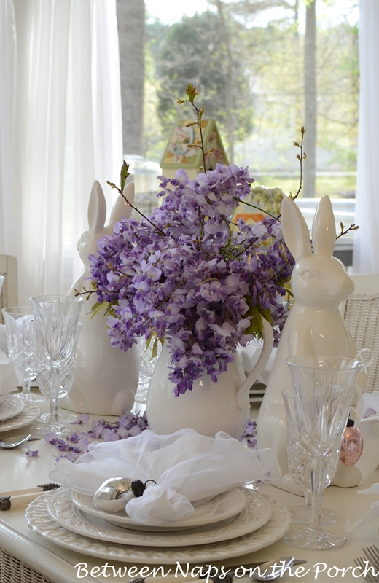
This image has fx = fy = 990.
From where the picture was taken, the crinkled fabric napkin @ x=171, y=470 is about 119 centimetres away.
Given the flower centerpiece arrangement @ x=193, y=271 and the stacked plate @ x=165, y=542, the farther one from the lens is the flower centerpiece arrangement.
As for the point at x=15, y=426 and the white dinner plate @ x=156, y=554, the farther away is the point at x=15, y=426.
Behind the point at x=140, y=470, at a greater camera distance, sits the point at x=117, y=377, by 44 centimetres.
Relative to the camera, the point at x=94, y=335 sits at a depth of 168 centimetres.
